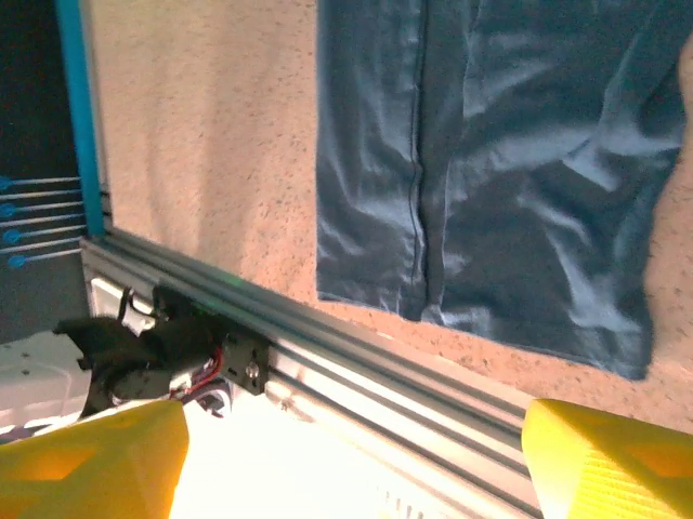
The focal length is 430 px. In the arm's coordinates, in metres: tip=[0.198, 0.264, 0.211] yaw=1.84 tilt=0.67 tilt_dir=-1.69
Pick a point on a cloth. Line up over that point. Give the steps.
Cloth: at (499, 135)
Spot straight below the gripper: (553, 260)
Offset right in the image ≈ -0.035 m
Offset up in the image ≈ 0.072 m
Image right, in the arm's axes = (cos(yaw), sin(yaw)) = (cos(1.84), sin(1.84)) = (-0.266, 0.964)
Image up, in the arm's axes = (-sin(yaw), cos(yaw)) = (-0.964, -0.266)
Move = offset right × image right + offset up × image up = -0.035 × (-0.266, 0.964) + 0.072 × (-0.964, -0.266) = (-0.060, -0.053) m
Target = tip + move = (0.198, 0.264) + (-0.060, -0.053) = (0.138, 0.211) m
Length of the move = √((-0.060)² + (-0.053)²) = 0.080 m
Lined up already (within 0.02 m)? 0.080 ≥ 0.02, so no
